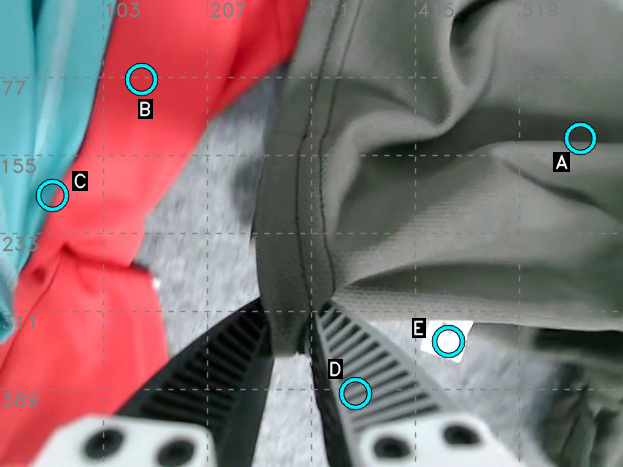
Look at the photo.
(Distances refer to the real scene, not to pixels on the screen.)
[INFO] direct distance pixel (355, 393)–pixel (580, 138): 149mm
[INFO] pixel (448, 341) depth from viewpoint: 212mm
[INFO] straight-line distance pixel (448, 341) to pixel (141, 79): 176mm
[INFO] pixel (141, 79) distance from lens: 165mm
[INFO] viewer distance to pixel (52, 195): 170mm
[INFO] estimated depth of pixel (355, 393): 87mm
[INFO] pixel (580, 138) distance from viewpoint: 174mm
